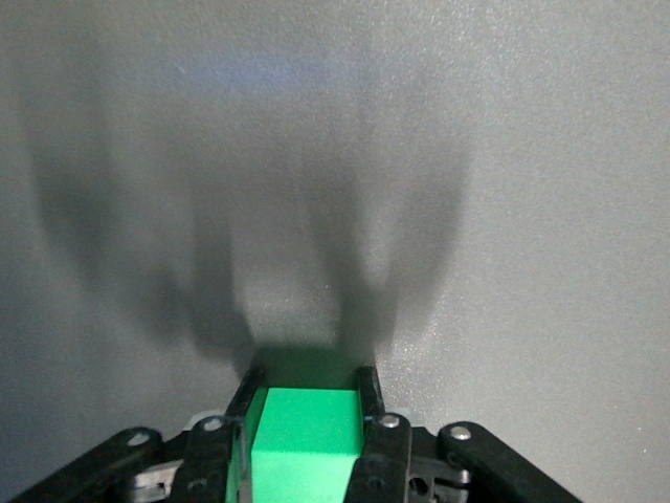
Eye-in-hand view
How long would a straight line from the surface at (405, 184) to the surface at (253, 370) be?
~9.0 cm
Please tell me the depth of the surface at (405, 184) as seen from the camera.
~13.6 cm
how far apart the surface at (608, 370) and the surface at (185, 482)
~15.9 cm
Need depth of the surface at (350, 50) from the camera.
~12.3 cm
Range to the surface at (66, 119)?
~13.0 cm
For the surface at (608, 370) and the surface at (185, 482), which is farther from the camera?
the surface at (608, 370)
